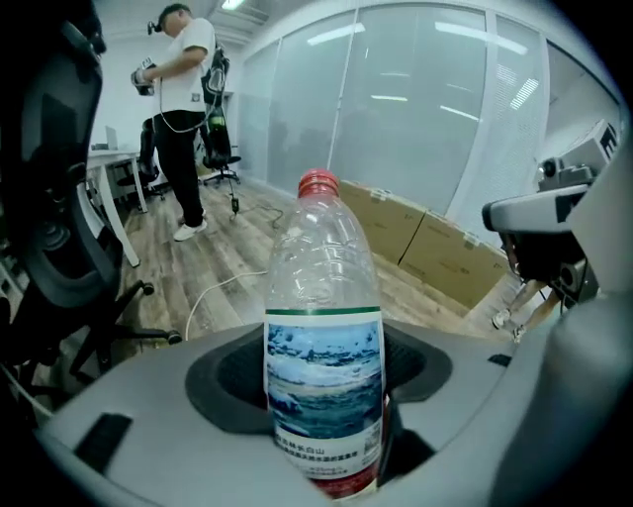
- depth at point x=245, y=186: 213.2 centimeters
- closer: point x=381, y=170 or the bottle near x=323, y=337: the bottle near x=323, y=337
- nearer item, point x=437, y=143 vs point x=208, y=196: point x=437, y=143
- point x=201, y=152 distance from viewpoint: 180.1 centimeters
